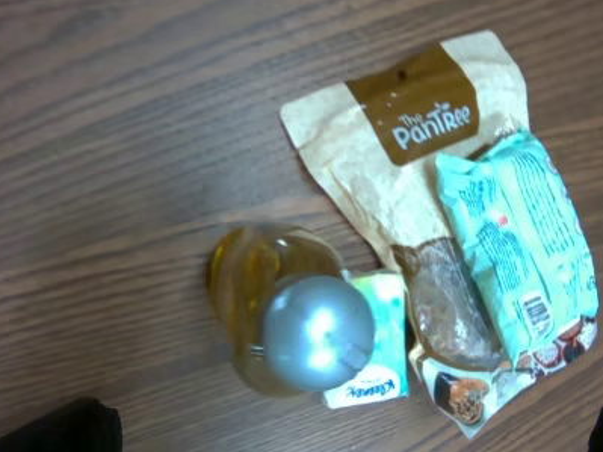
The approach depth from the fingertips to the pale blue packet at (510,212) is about 19.0 cm.
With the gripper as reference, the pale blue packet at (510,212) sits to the right.
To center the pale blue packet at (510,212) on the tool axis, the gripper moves 9.2 cm right and 3.0 cm down.
